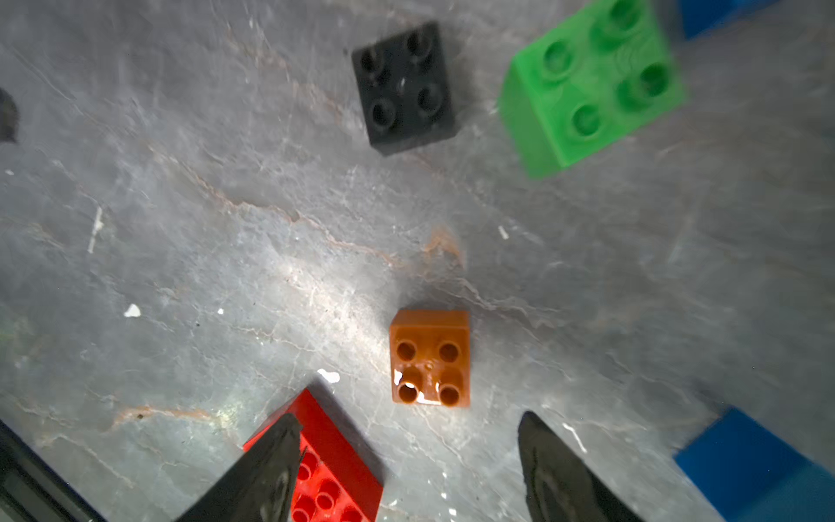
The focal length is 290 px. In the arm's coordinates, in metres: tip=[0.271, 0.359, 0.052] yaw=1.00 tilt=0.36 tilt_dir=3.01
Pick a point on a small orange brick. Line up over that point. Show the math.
Small orange brick: pixel (429, 356)
Where the gripper would land: (419, 391)
Error right in the image ≈ 0.004 m
Error up in the image ≈ 0.013 m
Image right, in the arm's axes = (cos(yaw), sin(yaw)) = (cos(1.00), sin(1.00)) = (0.540, 0.841)
Image up, in the arm's axes = (-sin(yaw), cos(yaw)) = (-0.841, 0.540)
Move = error right × image right + error up × image up = 0.004 × (0.540, 0.841) + 0.013 × (-0.841, 0.540) = (-0.009, 0.010) m
Target = tip + move = (0.271, 0.359) + (-0.009, 0.010) = (0.262, 0.369) m
Length of the move = √((-0.009)² + 0.010²) = 0.013 m
Lined up already (within 0.02 m)? 0.013 < 0.02, so yes
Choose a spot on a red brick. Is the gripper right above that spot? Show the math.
Red brick: pixel (334, 474)
Where the gripper would land: (419, 391)
Error right in the image ≈ -0.039 m
Error up in the image ≈ -0.045 m
Image right, in the arm's axes = (cos(yaw), sin(yaw)) = (cos(1.00), sin(1.00)) = (0.540, 0.841)
Image up, in the arm's axes = (-sin(yaw), cos(yaw)) = (-0.841, 0.540)
Move = error right × image right + error up × image up = -0.039 × (0.540, 0.841) + (-0.045) × (-0.841, 0.540) = (0.017, -0.057) m
Target = tip + move = (0.271, 0.359) + (0.017, -0.057) = (0.288, 0.302) m
Length of the move = √(0.017² + (-0.057)²) = 0.059 m
Lined up (within 0.02 m)? 0.059 ≥ 0.02, so no
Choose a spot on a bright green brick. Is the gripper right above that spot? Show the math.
Bright green brick: pixel (592, 85)
Where the gripper would land: (419, 391)
Error right in the image ≈ 0.046 m
Error up in the image ≈ 0.095 m
Image right, in the arm's axes = (cos(yaw), sin(yaw)) = (cos(1.00), sin(1.00)) = (0.540, 0.841)
Image up, in the arm's axes = (-sin(yaw), cos(yaw)) = (-0.841, 0.540)
Move = error right × image right + error up × image up = 0.046 × (0.540, 0.841) + 0.095 × (-0.841, 0.540) = (-0.055, 0.090) m
Target = tip + move = (0.271, 0.359) + (-0.055, 0.090) = (0.216, 0.449) m
Length of the move = √((-0.055)² + 0.090²) = 0.105 m
Lined up (within 0.02 m)? 0.105 ≥ 0.02, so no
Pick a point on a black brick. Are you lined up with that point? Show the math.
Black brick: pixel (405, 85)
Where the gripper would land: (419, 391)
Error right in the image ≈ -0.006 m
Error up in the image ≈ 0.104 m
Image right, in the arm's axes = (cos(yaw), sin(yaw)) = (cos(1.00), sin(1.00)) = (0.540, 0.841)
Image up, in the arm's axes = (-sin(yaw), cos(yaw)) = (-0.841, 0.540)
Move = error right × image right + error up × image up = -0.006 × (0.540, 0.841) + 0.104 × (-0.841, 0.540) = (-0.091, 0.051) m
Target = tip + move = (0.271, 0.359) + (-0.091, 0.051) = (0.180, 0.410) m
Length of the move = √((-0.091)² + 0.051²) = 0.104 m
Lined up (within 0.02 m)? 0.104 ≥ 0.02, so no
